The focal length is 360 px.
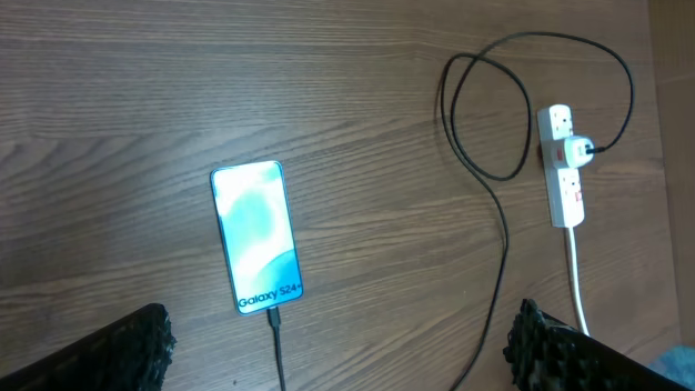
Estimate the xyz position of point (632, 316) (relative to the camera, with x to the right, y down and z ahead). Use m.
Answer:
(0.588, 0.249, 0.736)

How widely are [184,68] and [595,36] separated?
750mm

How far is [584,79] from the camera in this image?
67.8 cm

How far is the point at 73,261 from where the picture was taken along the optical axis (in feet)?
1.069

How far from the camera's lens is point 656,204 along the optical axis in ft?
2.587

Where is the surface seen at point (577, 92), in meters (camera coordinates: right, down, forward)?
(0.430, -0.192, 0.668)

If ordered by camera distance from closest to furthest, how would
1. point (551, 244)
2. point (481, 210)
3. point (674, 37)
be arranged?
point (481, 210) < point (551, 244) < point (674, 37)

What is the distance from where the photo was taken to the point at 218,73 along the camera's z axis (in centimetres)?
38.6

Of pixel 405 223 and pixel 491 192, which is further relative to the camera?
pixel 491 192

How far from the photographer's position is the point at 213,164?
0.381 metres

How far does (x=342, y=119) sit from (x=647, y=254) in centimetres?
75.9

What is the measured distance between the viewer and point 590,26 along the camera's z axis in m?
0.691

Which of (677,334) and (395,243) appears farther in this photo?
(677,334)

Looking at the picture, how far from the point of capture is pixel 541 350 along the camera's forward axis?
85 mm

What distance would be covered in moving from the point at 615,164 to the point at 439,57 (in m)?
0.475

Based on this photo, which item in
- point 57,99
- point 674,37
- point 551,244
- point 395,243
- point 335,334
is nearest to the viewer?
point 57,99

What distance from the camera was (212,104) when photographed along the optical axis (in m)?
0.382

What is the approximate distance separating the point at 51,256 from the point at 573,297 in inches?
30.00

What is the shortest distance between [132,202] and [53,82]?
0.125 metres

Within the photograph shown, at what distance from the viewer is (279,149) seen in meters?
0.413

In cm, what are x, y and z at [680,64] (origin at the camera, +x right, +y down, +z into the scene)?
(71.3, -28.0, 76.8)

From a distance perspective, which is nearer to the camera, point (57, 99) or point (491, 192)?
point (57, 99)

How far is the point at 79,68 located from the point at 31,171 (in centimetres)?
10.3
